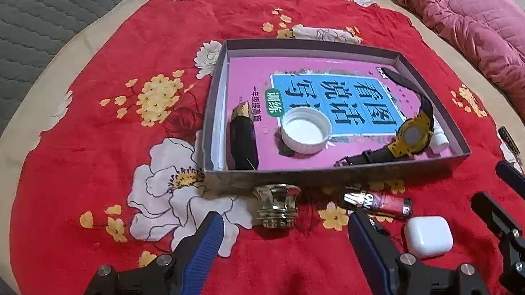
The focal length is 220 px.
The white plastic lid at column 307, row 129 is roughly 0.050 meters across.
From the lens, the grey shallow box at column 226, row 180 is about 0.174 meters away.
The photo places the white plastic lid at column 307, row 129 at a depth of 0.227 meters.
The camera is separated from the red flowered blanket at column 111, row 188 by 0.161 meters.
